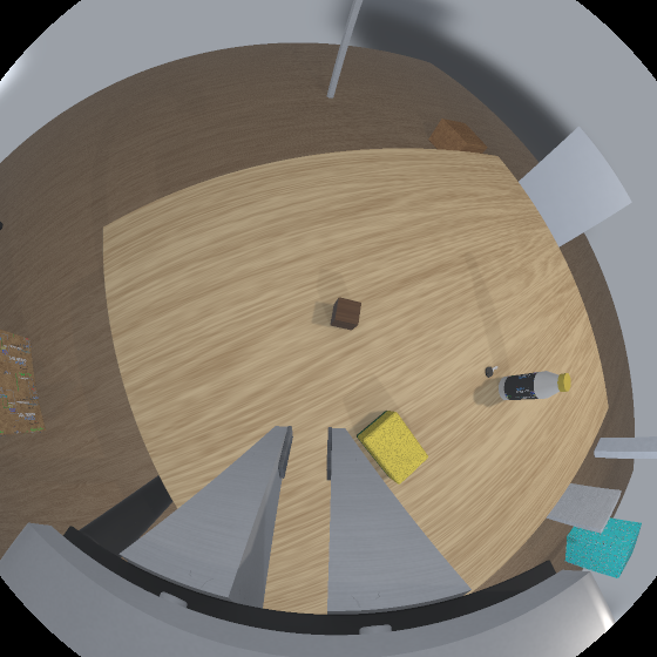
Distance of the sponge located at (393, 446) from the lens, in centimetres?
Roughly 31.6 cm.
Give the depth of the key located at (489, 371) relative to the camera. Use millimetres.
412 mm from the camera.
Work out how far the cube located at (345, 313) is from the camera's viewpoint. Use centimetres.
34.7 cm.
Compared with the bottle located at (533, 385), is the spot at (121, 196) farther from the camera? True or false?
true
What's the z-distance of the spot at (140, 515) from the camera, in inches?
The spot at (140, 515) sits about 13.5 in away.
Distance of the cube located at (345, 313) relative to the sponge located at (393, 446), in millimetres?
194 mm
